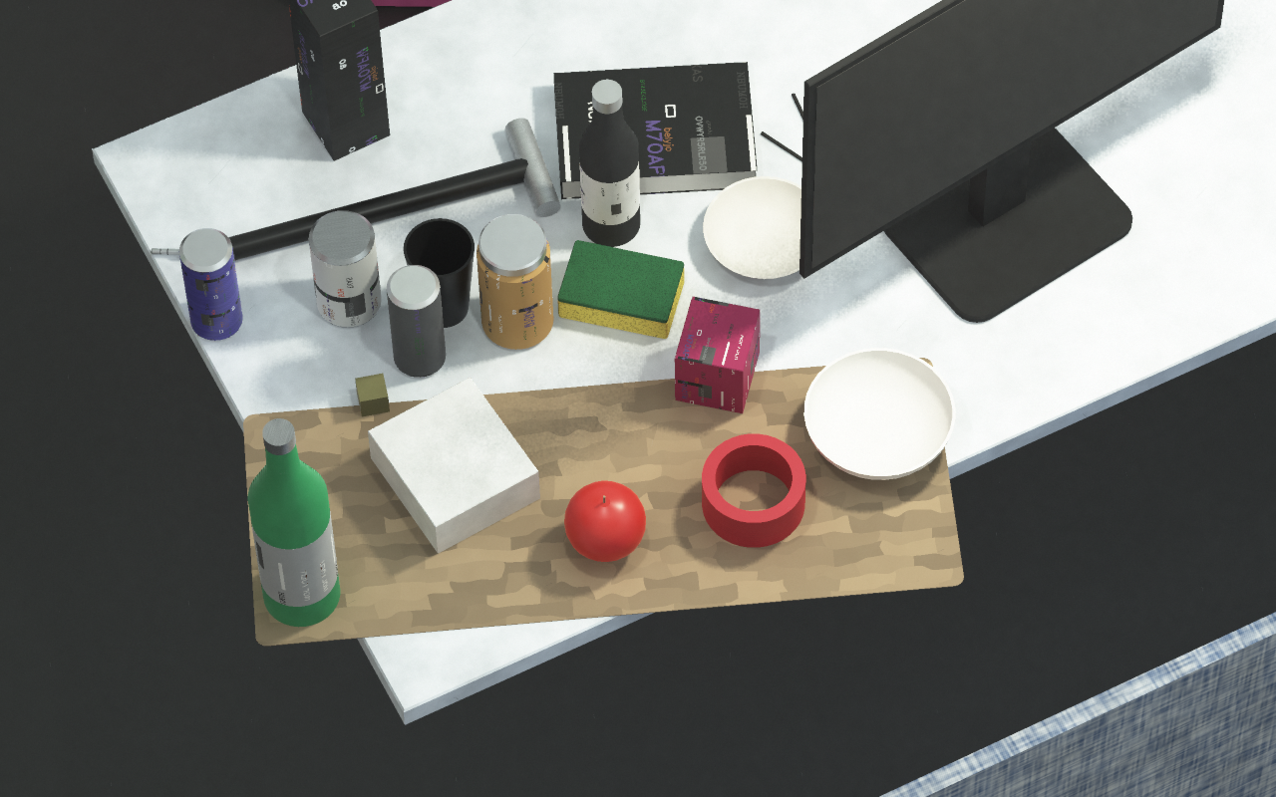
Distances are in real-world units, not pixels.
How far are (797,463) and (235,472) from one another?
1032mm

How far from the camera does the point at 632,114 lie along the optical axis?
512.4cm

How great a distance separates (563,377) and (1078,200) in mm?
565

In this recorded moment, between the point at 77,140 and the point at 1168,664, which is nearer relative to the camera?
the point at 1168,664

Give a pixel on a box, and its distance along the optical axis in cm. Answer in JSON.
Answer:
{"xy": [717, 355], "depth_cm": 490.7}

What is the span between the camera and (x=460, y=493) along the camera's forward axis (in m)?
4.86

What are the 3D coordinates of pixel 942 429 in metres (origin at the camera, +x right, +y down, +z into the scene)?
(0.303, 0.031, 4.927)

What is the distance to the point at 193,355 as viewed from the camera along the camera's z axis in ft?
18.99

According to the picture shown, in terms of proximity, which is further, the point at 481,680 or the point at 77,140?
the point at 77,140

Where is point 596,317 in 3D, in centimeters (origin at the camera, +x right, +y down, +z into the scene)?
(-4.2, -8.2, 501.1)

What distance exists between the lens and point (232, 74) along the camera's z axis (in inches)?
236.33

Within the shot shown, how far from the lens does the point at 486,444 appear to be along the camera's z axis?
16.036 ft

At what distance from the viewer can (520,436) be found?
4.95 m

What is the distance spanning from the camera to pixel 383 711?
5532 mm

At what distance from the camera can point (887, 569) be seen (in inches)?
191.60

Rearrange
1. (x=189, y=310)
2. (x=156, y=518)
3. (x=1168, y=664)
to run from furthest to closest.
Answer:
(x=156, y=518) → (x=189, y=310) → (x=1168, y=664)

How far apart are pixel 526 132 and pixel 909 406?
50.6cm

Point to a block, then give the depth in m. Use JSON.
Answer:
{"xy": [372, 395], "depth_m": 4.949}

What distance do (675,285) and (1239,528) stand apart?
946 mm
